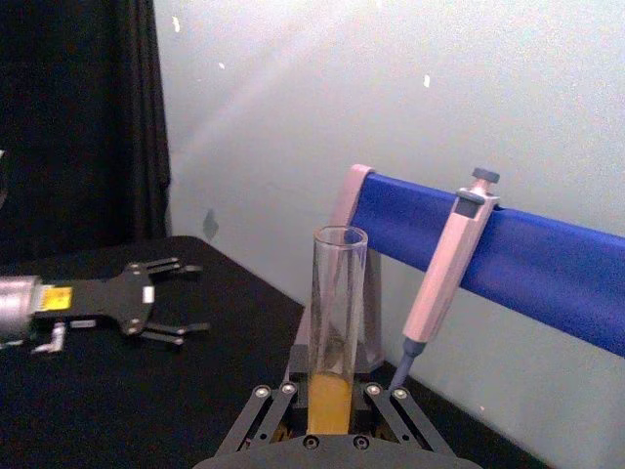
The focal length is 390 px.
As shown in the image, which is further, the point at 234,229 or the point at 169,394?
the point at 234,229

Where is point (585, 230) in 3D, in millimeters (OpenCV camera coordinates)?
(179, -3, 247)

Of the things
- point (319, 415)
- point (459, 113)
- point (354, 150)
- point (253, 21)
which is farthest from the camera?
point (253, 21)

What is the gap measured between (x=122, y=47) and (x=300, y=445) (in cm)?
97.0

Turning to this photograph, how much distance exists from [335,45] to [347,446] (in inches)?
19.97

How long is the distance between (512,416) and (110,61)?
0.97m

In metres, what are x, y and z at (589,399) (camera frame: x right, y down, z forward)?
(0.263, 0.155, 0.358)

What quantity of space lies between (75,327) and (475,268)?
0.35 m

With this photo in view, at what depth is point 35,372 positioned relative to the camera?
0.45 m

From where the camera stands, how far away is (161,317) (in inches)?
22.73

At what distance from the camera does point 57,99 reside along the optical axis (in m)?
0.79

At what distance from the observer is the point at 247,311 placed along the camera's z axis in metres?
0.62

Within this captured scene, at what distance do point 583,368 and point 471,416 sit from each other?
14.0cm

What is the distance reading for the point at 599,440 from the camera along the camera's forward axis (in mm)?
359

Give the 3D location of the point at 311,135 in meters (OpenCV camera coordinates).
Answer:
(0.001, -0.147, 0.571)

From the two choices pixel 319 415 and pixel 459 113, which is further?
pixel 459 113

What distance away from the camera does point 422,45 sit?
0.41m

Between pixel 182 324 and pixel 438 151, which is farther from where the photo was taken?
pixel 182 324

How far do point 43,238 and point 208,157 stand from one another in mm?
416

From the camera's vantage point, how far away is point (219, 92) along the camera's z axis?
72.7 centimetres

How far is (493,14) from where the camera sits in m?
0.36

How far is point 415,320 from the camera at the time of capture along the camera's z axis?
0.29 m

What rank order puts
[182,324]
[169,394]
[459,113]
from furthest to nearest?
[182,324] → [169,394] → [459,113]
